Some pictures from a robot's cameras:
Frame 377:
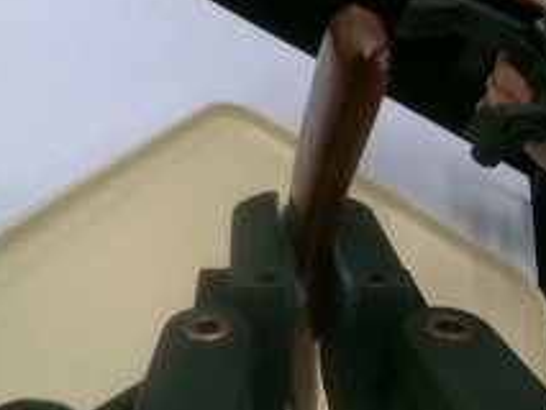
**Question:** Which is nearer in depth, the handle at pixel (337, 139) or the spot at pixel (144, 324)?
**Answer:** the handle at pixel (337, 139)

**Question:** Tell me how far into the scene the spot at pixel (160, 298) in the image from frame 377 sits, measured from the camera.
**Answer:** 25.1 cm

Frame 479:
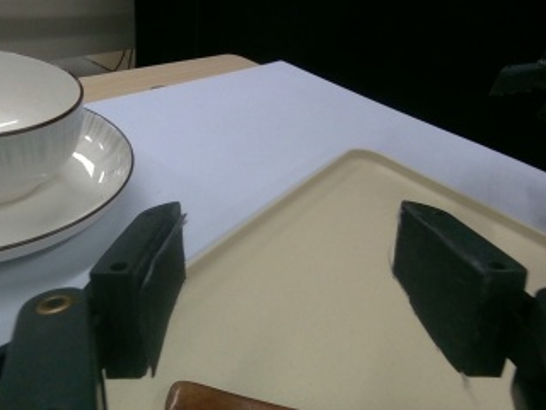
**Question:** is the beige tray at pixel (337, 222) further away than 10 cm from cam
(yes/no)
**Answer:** yes

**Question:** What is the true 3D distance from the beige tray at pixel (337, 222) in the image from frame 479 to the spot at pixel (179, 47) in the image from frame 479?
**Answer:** 137.1 cm

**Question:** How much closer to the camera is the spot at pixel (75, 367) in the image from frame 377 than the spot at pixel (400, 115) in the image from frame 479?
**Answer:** 36.2 cm

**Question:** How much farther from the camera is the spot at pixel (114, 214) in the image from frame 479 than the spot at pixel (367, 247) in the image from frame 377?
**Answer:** 15.9 cm

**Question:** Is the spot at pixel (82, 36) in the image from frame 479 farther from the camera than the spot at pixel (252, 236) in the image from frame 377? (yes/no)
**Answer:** yes

